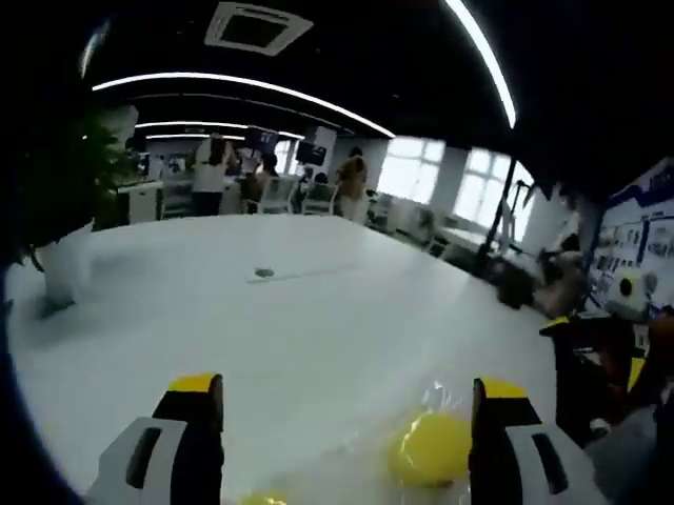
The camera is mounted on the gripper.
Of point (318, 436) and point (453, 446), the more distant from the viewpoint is point (318, 436).
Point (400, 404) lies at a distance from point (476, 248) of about 77.4 inches.
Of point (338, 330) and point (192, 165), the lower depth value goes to point (338, 330).
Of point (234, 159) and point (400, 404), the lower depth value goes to point (400, 404).
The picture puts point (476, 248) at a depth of 70.7 inches.
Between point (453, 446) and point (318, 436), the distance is 4.9 inches.
